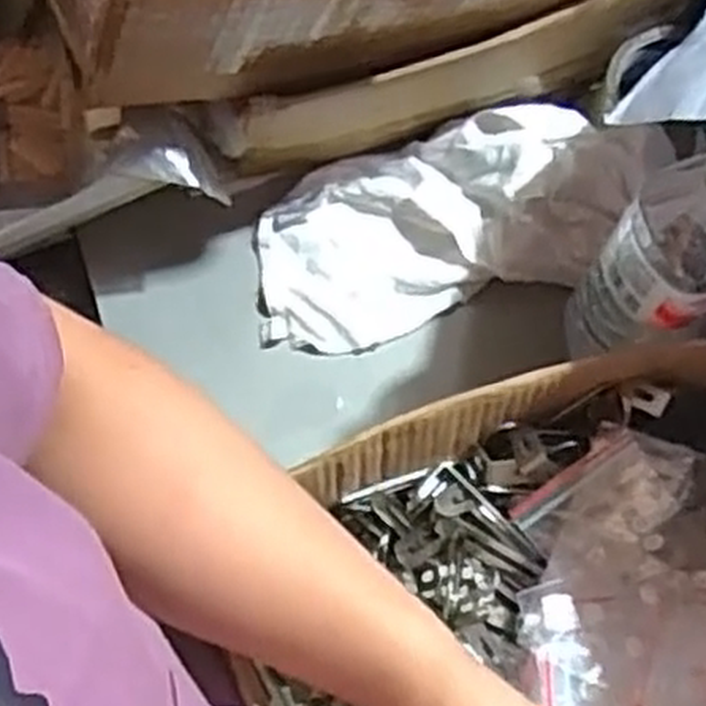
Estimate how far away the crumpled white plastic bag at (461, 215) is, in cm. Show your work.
Edge pixels: (257, 283), (670, 156)
Real size ≈ 26.3 cm
Apparent size = √((670 - 257)² + (283 - 156)²) = 432 px
Focal length ≈ 1030 px
Depth = focal length × real size / apparent size = 1030 × 26.3 / 432 = 62.7 cm
